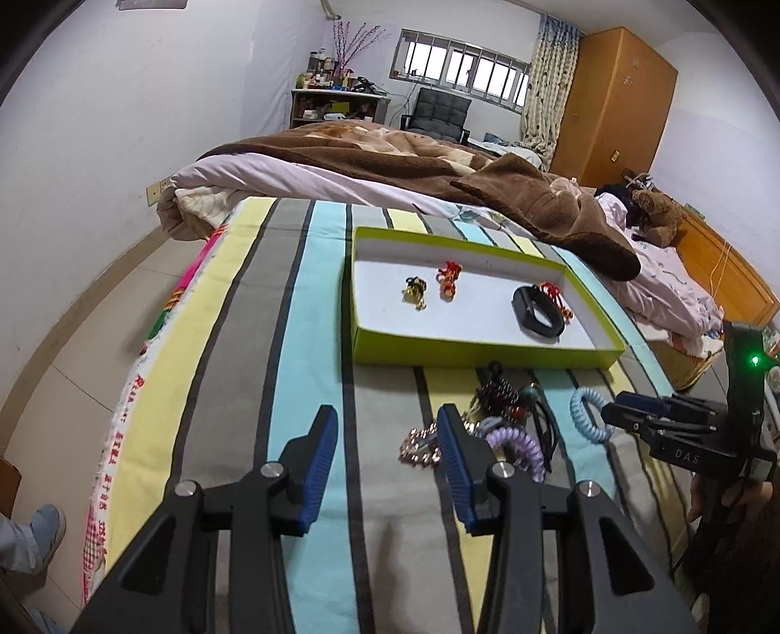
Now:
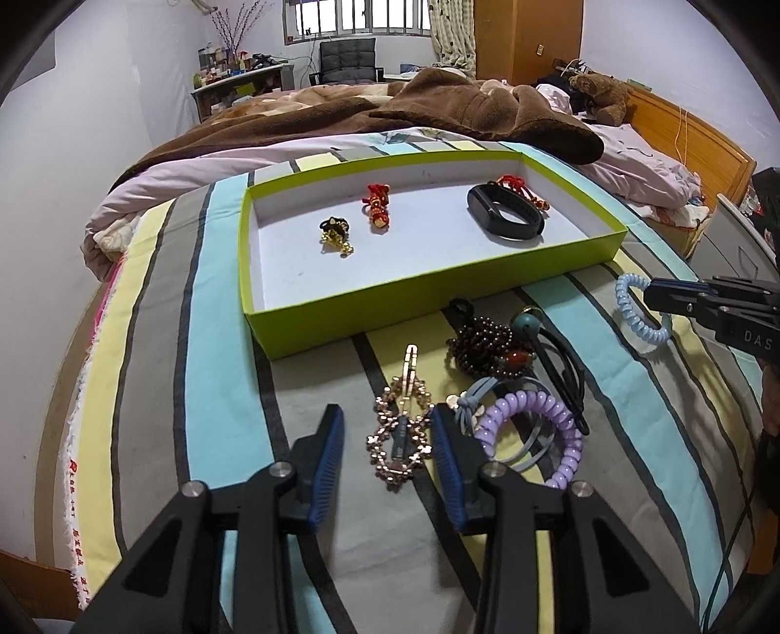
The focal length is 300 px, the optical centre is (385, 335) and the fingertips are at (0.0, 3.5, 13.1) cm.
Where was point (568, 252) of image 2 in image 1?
[574, 355]
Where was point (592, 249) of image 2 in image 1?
[593, 357]
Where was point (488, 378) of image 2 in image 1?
[496, 417]
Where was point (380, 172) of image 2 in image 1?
[456, 252]
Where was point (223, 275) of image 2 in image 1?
[321, 287]
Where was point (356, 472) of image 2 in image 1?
[395, 452]
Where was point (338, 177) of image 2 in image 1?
[424, 244]
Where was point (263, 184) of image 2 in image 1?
[368, 228]
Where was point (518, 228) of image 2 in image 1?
[544, 328]
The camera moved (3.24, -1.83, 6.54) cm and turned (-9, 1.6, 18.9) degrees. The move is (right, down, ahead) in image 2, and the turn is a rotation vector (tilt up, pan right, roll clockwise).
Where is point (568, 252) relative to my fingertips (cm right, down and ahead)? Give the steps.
In image 1: (574, 355)
Lens distortion: too large to triangulate
Depth by eye: about 16.1 cm
Right of the camera: about 11.7 cm
Down from the camera: about -5.3 cm
Offset = (right, down, depth) - fingertips = (11.7, -5.3, 16.1) - (0.0, 3.5, 13.1) = (11.7, -8.8, 3.0) cm
Between the fingers? no
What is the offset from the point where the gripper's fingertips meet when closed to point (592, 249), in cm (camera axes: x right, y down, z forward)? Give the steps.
In image 1: (593, 357)
Lens distortion: too large to triangulate
Depth by eye: about 17.1 cm
Right of the camera: about 14.8 cm
Down from the camera: about -6.2 cm
Offset = (right, down, depth) - fingertips = (14.8, -6.2, 17.1) - (0.0, 3.5, 13.1) = (14.8, -9.7, 4.0) cm
Between the fingers? no
